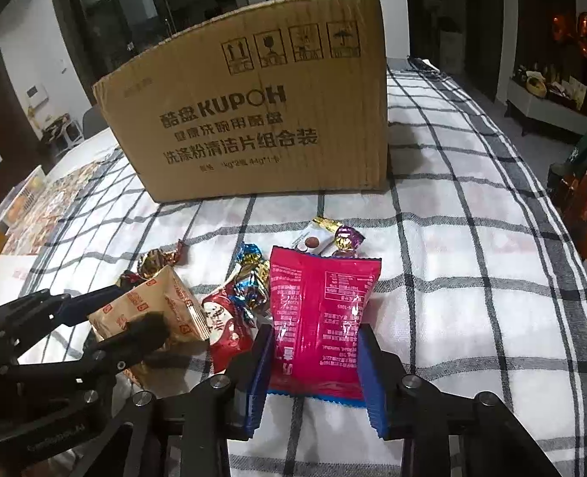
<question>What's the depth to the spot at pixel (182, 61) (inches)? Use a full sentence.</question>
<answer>The range from the camera to the spot at pixel (182, 61) is 5.4in.</answer>
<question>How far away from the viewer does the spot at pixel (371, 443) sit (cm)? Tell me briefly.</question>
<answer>The spot at pixel (371, 443) is at a depth of 9.7cm.</answer>
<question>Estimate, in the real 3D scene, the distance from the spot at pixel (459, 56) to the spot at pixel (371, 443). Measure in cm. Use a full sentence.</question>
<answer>The vector from the spot at pixel (459, 56) to the spot at pixel (371, 443) has a length of 367.2cm.</answer>
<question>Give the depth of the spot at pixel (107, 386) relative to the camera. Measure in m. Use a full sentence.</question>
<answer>The distance between the lens and the spot at pixel (107, 386) is 0.084m.</answer>
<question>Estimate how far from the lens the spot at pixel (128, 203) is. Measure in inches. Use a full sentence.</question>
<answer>The spot at pixel (128, 203) lies at roughly 11.6in from the camera.</answer>
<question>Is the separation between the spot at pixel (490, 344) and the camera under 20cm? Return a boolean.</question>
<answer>true</answer>
